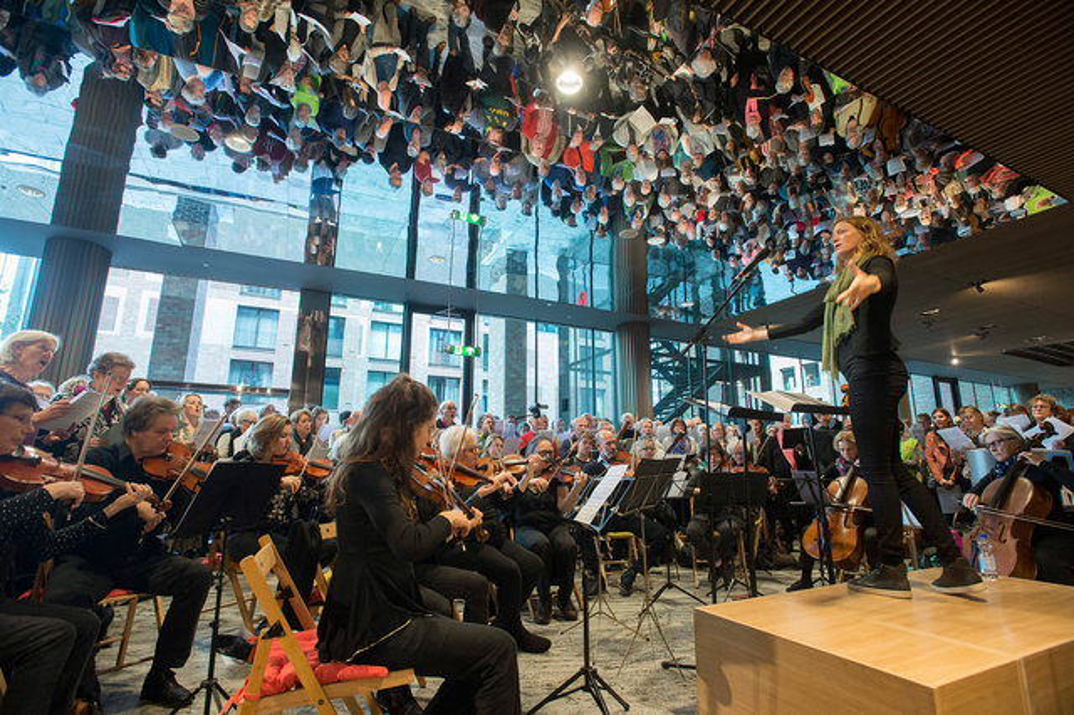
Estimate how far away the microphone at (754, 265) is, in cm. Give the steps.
Edge pixels: (768, 247), (737, 283)
Actual size across the line of sight ≈ 24.4 cm
Size in the image = sqrt((768 - 737)^2 + (283 - 247)^2) = 48 px
Focal length ≈ 540 px
Distance from the camera = focal length * actual size / size in the image = 540 * 24.4 / 48 = 274.5 cm
